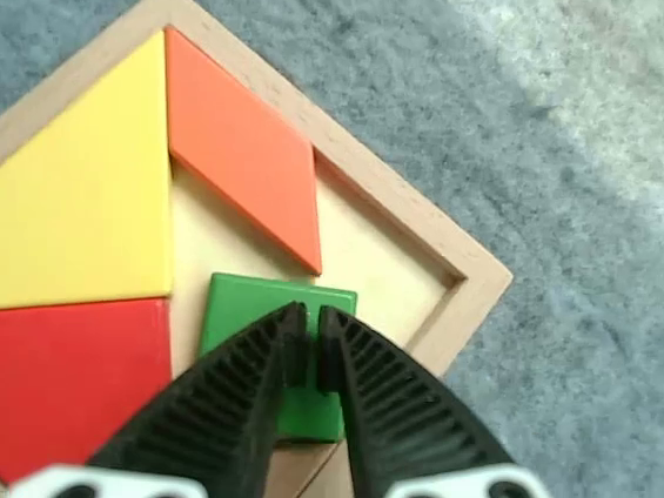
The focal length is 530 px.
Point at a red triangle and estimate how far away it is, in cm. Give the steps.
Location: (60, 372)
Opposite edges: (56, 305), (68, 461)
Size in pixels = √((68 − 56)² + (461 − 305)²) = 156 px
Physical size ≈ 3.3 cm
Depth = focal length × physical size / size in pixels = 530 × 3.3 / 156 = 11.2 cm
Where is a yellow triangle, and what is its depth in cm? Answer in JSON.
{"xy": [84, 207], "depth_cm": 12.4}
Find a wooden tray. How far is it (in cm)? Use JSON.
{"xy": [470, 277], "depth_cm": 14.0}
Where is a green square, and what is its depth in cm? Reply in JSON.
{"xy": [248, 302], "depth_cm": 12.4}
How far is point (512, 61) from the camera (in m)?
0.164
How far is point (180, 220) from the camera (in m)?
0.134
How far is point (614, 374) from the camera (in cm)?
14.9
